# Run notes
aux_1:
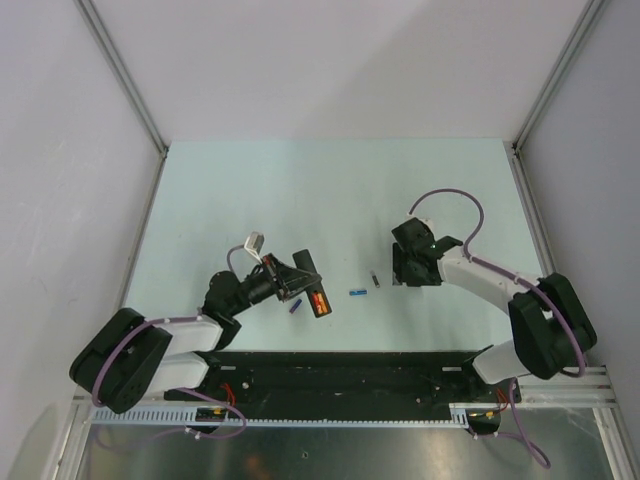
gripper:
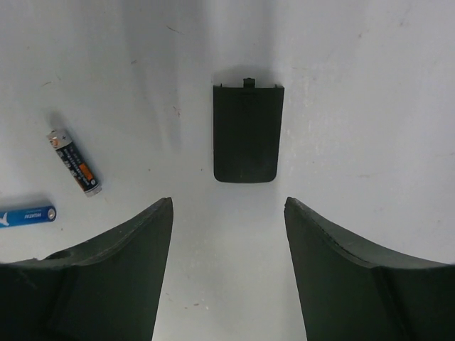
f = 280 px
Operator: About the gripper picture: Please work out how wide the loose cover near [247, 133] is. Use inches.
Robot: Looks like 1.5 in.
